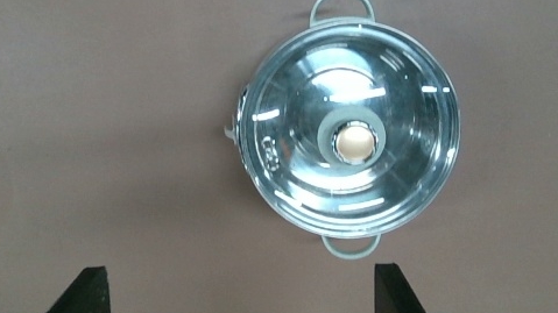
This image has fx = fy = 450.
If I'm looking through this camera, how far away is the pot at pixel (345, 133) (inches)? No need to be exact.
Maybe 17 in.
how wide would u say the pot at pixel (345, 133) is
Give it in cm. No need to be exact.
24 cm or so.
